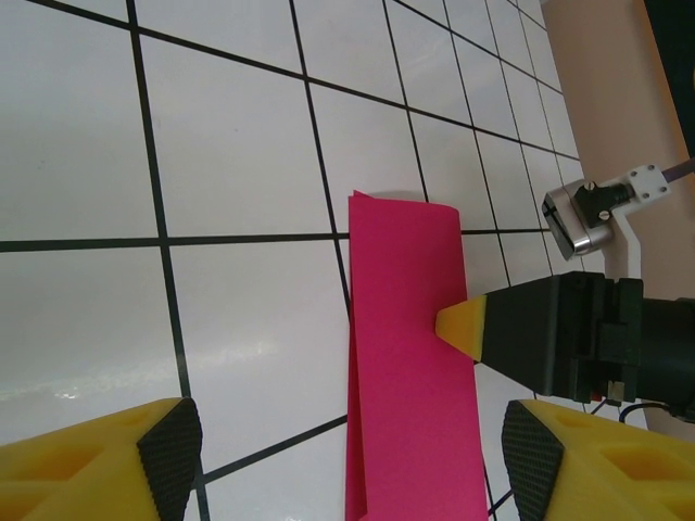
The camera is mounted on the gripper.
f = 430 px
[INFO] distant one of the paper seen at x=413, y=358, the surface at x=26, y=272: The paper seen at x=413, y=358
[INFO] farther item, the surface at x=193, y=419 vs the surface at x=643, y=115: The surface at x=643, y=115
[INFO] the surface at x=444, y=65 depth estimate: 0.388 m
[INFO] lens-to-surface at x=86, y=268 distance: 0.161 m
